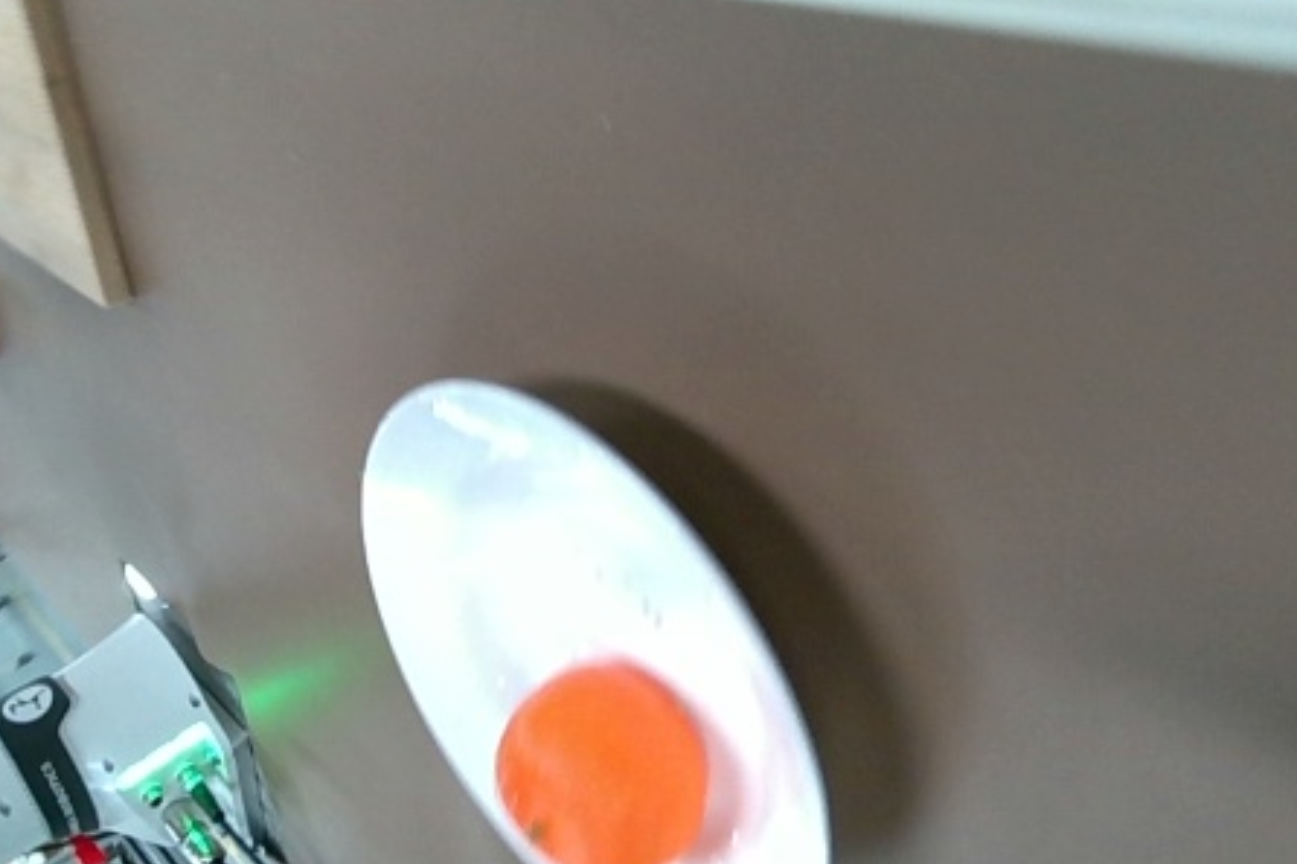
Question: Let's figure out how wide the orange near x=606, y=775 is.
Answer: Something like 6.6 centimeters.

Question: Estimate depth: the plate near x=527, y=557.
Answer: Estimated at 40.6 centimeters.

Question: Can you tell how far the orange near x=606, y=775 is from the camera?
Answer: Estimated at 35.5 centimeters.

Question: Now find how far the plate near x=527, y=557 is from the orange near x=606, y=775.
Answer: Looks like 8.8 centimeters.

